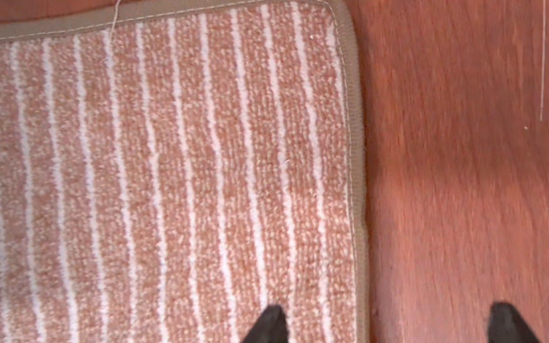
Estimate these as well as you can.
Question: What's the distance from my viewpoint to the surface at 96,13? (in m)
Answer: 0.209

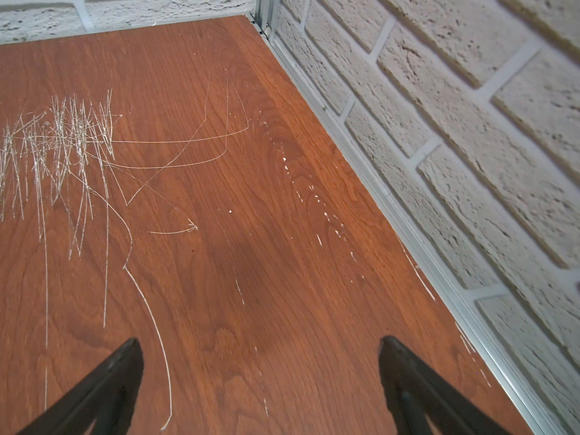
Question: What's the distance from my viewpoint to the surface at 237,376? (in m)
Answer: 0.184

